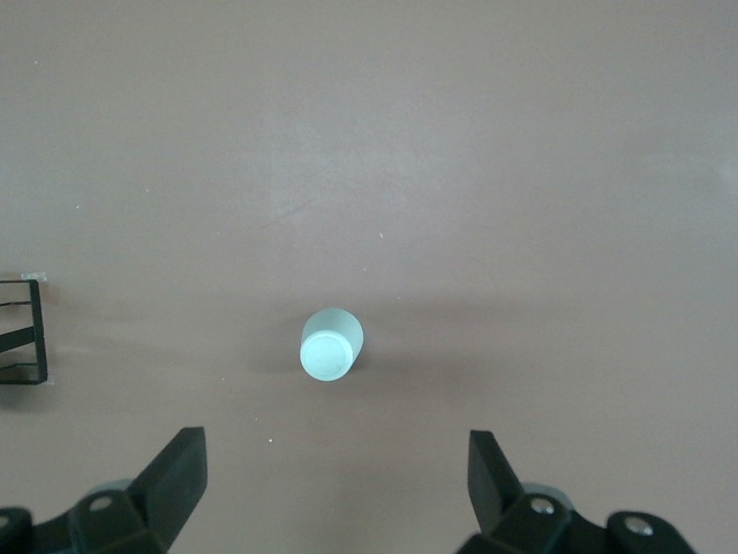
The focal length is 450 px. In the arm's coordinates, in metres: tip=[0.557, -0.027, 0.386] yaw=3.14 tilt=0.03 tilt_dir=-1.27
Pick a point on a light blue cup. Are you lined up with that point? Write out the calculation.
Light blue cup: at (331, 331)
Where the gripper would land: (363, 300)
Gap right in the image ≈ -0.032 m
Gap up in the image ≈ -0.022 m
Image right, in the arm's axes = (cos(yaw), sin(yaw)) = (cos(3.14), sin(3.14)) = (-1.000, 0.002)
Image up, in the arm's axes = (-sin(yaw), cos(yaw)) = (-0.002, -1.000)
Move = gap right × image right + gap up × image up = -0.032 × (-1.000, 0.002) + (-0.022) × (-0.002, -1.000) = (0.032, 0.022) m
Target = tip + move = (0.557, -0.027) + (0.032, 0.022) = (0.589, -0.005) m
Distance to move = √(0.032² + 0.022²) = 0.039 m
Lined up (within 0.02 m)? 0.039 ≥ 0.02, so no
